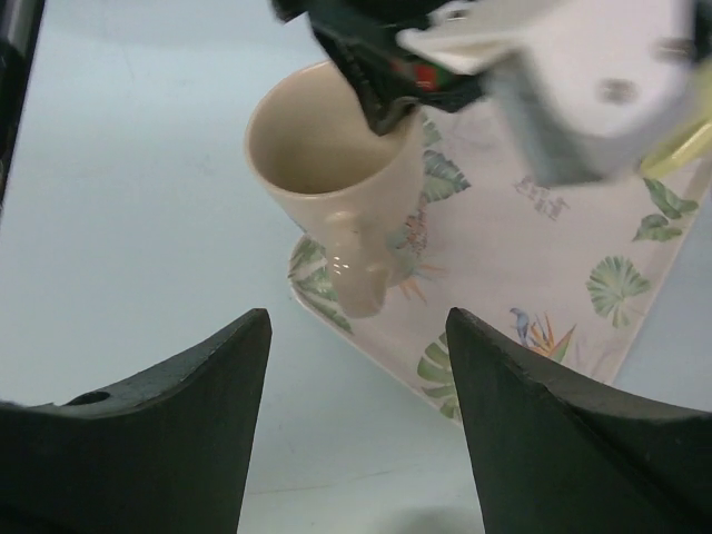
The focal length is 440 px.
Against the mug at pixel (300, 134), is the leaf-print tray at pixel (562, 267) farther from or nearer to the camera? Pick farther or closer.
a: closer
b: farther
b
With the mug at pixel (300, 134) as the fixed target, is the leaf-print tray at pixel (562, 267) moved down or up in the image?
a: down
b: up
b
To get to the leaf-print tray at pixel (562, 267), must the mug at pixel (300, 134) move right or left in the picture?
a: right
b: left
a
